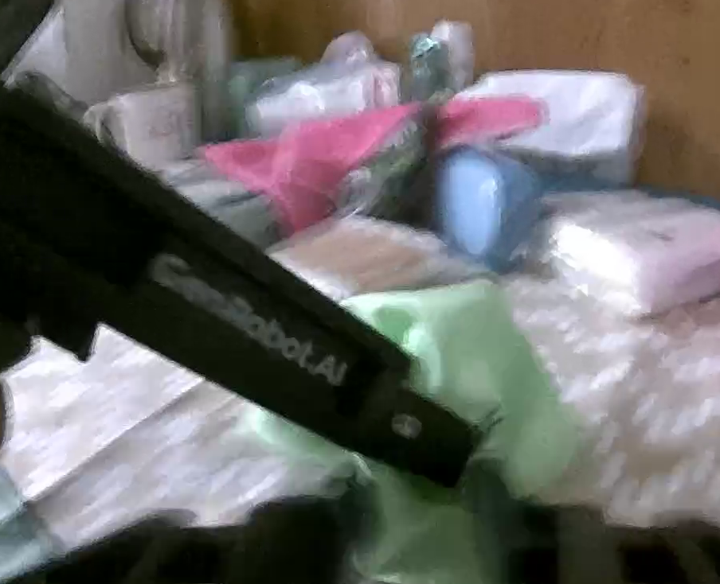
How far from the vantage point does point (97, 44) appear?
797 mm

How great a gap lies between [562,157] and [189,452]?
374mm

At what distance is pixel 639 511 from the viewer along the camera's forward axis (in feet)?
0.456

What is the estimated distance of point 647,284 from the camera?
0.213 meters

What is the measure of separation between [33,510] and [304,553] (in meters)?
0.128

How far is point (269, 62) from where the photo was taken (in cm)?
61.3

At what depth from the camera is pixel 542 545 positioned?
8.0cm

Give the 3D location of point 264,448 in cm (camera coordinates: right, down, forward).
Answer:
(-3.1, 4.8, 18.0)

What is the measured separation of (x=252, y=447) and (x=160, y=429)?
3.7 cm

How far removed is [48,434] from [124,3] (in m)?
0.834

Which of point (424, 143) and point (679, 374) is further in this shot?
point (424, 143)

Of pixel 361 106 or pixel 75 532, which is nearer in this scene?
pixel 75 532

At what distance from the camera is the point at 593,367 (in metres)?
0.198

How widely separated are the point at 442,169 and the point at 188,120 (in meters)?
0.373

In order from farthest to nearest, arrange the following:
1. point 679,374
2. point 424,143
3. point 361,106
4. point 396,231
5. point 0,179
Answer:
1. point 361,106
2. point 424,143
3. point 396,231
4. point 679,374
5. point 0,179

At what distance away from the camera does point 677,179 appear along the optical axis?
19.08 inches

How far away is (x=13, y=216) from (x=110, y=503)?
0.392 ft

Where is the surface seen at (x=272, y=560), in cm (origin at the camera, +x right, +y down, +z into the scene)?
(-1.2, 3.6, 7.3)

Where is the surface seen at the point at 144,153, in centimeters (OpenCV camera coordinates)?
(-21.9, -14.1, 56.3)

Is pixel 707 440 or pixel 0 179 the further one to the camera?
pixel 707 440

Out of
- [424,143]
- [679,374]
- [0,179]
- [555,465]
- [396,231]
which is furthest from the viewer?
[424,143]

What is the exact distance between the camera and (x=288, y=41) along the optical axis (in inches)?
27.23

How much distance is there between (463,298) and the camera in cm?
14.5
